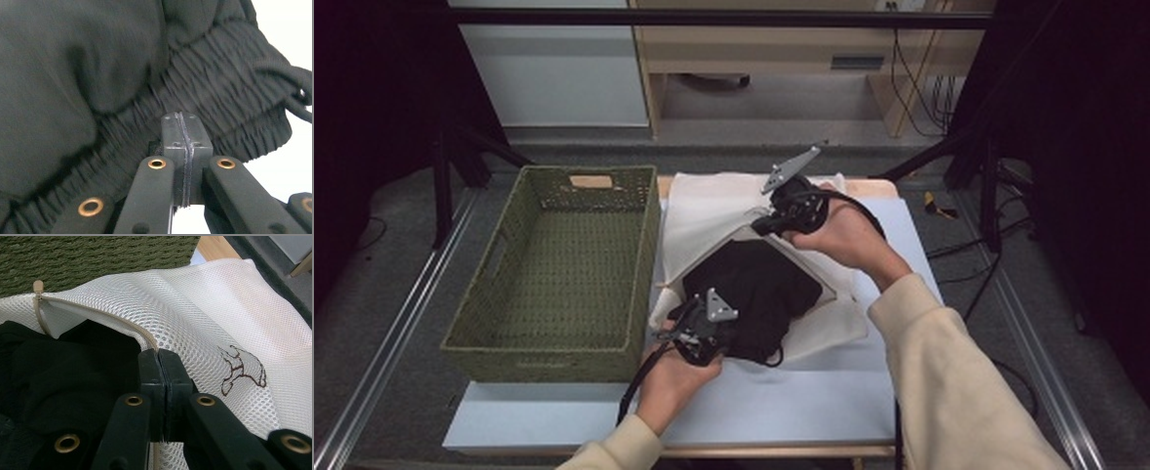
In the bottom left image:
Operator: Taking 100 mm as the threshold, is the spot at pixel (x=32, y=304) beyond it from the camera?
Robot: Yes.
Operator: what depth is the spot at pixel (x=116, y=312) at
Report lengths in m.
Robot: 0.144
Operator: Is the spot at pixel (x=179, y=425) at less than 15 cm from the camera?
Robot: Yes.
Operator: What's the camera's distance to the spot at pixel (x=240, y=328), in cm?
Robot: 31.3
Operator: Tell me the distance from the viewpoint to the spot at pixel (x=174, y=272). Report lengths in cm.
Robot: 32.5
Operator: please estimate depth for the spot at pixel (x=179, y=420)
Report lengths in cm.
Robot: 8.2
